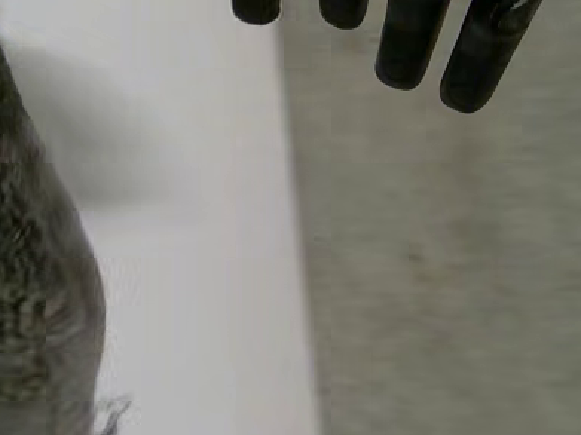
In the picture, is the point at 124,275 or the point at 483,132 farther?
the point at 483,132

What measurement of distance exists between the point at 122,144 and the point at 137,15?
0.084 meters

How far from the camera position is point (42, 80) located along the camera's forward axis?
28.4cm

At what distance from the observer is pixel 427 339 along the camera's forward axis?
53.4 cm

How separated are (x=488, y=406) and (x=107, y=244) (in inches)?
14.51

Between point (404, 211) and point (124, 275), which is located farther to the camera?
point (404, 211)

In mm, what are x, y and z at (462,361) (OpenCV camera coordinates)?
(149, 126, 525)

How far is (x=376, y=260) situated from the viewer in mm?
546

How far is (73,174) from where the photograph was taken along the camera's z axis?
11.80 inches

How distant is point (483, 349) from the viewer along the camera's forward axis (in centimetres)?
51.8

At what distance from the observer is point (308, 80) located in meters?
0.557

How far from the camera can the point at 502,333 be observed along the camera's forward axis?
0.513m

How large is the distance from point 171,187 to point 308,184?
0.679ft

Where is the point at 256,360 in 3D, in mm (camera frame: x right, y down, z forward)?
(-28, 115, 469)

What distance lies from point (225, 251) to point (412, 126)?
8.20 inches

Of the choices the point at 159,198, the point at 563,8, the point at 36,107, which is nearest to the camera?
the point at 36,107

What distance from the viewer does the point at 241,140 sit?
1.551ft

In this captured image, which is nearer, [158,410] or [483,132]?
[158,410]

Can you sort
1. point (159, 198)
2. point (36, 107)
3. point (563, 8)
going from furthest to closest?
point (563, 8) > point (159, 198) > point (36, 107)

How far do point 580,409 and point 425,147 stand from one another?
24.9 centimetres

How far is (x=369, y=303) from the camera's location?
550 millimetres

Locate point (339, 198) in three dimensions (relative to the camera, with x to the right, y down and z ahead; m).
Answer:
(0.044, -0.018, 0.554)

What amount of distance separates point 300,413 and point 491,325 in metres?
0.185
